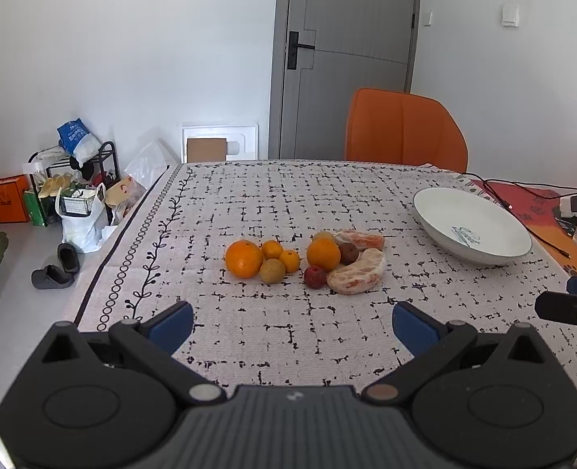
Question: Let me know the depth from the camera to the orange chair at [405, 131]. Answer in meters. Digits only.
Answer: 0.911

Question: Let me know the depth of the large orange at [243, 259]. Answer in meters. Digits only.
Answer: 0.308

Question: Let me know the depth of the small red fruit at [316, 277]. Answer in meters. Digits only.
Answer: 0.307

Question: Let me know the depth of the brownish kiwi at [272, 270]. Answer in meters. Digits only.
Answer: 0.308

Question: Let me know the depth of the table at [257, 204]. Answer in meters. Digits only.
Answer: 0.454

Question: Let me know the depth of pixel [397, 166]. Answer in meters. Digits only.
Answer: 0.650

